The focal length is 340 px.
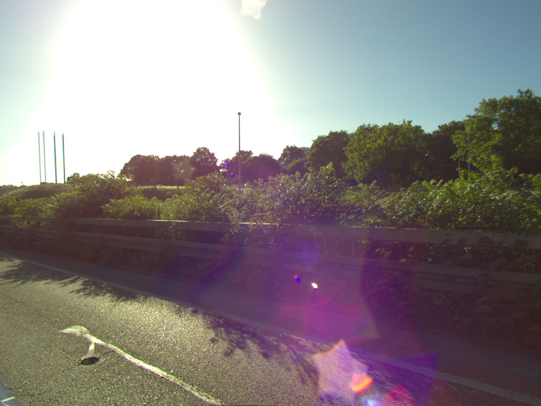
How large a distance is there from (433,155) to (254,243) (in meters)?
84.1

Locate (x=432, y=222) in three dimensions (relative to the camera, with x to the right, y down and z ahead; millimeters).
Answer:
(2170, 250, 4704)

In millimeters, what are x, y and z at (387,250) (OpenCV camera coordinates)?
(1834, 728, 5469)

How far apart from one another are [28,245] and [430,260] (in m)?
13.5

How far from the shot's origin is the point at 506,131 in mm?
46945

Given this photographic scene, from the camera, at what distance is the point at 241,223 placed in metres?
6.35

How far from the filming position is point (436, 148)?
3151 inches

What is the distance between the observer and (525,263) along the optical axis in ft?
12.6

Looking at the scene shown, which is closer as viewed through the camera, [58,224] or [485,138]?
[58,224]

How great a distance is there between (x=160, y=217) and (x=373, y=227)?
643 centimetres

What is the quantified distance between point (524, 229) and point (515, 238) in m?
0.13

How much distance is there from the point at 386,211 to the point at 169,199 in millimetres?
5432

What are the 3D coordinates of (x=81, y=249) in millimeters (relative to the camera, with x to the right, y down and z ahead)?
(-5581, 1330, 9627)

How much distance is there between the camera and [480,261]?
13.8 feet

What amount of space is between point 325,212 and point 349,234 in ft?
2.59

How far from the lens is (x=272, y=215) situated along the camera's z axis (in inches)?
278

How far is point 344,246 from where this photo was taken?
5.87 meters

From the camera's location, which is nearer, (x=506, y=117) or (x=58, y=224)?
(x=58, y=224)

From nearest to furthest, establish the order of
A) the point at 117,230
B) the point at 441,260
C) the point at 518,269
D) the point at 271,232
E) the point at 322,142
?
the point at 518,269
the point at 441,260
the point at 271,232
the point at 117,230
the point at 322,142

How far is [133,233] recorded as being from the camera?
889 centimetres

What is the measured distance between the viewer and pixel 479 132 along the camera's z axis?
171 ft

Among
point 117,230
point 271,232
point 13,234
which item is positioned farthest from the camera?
point 13,234

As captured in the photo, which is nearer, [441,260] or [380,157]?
[441,260]
